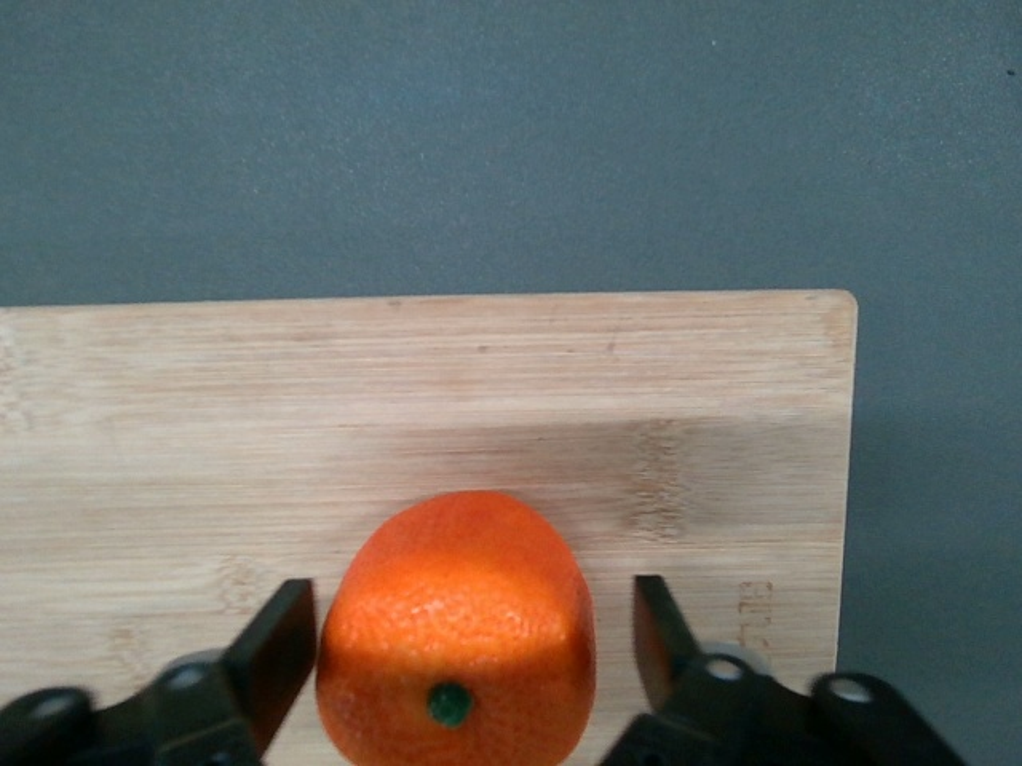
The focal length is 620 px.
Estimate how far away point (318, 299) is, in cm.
17.1
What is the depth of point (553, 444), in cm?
17.5
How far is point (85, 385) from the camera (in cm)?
17.3
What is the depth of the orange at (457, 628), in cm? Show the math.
Real size ~ 5.9 cm
Endpoints: (323, 628), (593, 628)
Size in the image = 593 - 323 = 270 px
Distance = focal length * real size / size in the image = 620 * 5.9 / 270 = 13.5 cm
